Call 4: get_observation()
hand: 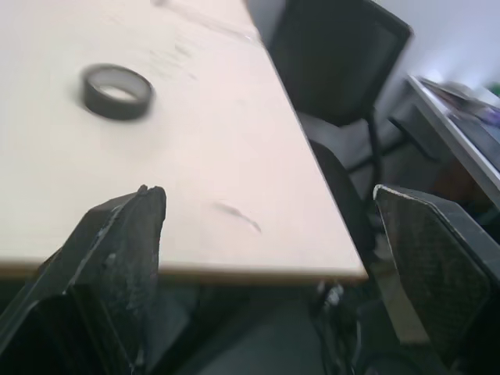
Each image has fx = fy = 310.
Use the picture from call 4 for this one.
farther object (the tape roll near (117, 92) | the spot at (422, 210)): The tape roll near (117, 92).
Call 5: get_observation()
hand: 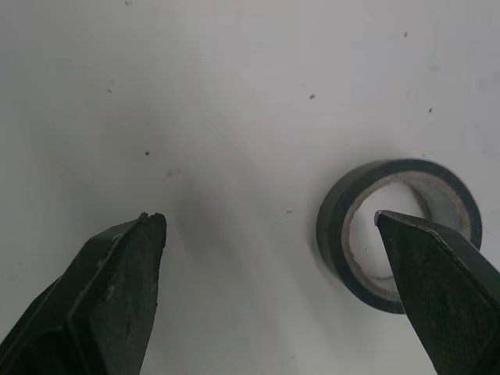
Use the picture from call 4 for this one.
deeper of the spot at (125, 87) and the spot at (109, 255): The spot at (125, 87).
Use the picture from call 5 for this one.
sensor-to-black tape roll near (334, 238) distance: 10 cm.
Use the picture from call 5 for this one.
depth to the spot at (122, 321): 6 cm.
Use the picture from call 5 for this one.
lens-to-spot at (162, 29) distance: 10 cm.
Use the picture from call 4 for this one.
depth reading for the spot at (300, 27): 84 cm.
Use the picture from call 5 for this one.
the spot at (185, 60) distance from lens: 11 cm.
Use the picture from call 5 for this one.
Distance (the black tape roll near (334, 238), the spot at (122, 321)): 7 cm.
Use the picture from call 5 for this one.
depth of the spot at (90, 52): 10 cm.
